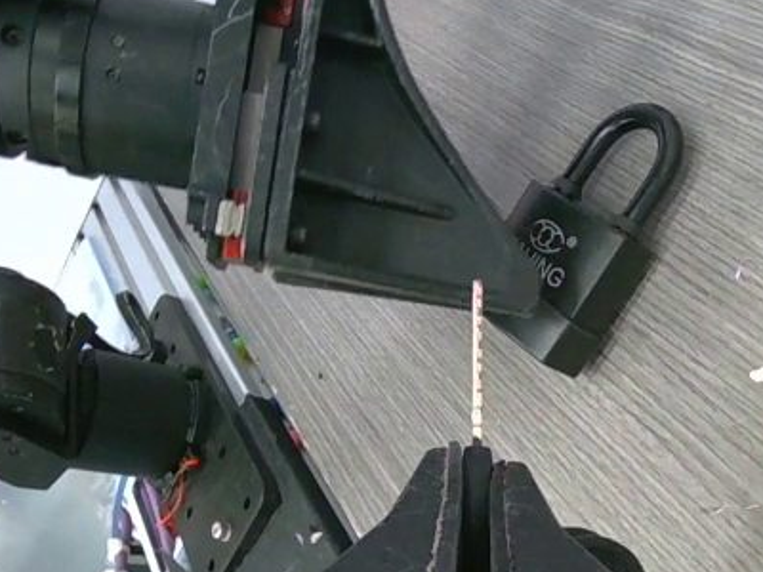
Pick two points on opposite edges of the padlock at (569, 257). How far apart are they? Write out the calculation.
Real size: about 9.1 cm
Edge pixels: (518, 341), (662, 107)
Apparent size = sqrt((662 - 518)^2 + (341 - 107)^2) = 275 px
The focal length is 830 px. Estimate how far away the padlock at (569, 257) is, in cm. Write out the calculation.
Distance from the camera = focal length * real size / apparent size = 830 * 9.1 / 275 = 27.5 cm
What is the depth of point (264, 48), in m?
0.212
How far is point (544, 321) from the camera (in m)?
0.274
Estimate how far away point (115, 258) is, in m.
0.614
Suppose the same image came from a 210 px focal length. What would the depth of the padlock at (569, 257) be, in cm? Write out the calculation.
Distance from the camera = focal length * real size / apparent size = 210 * 9.1 / 275 = 6.9 cm
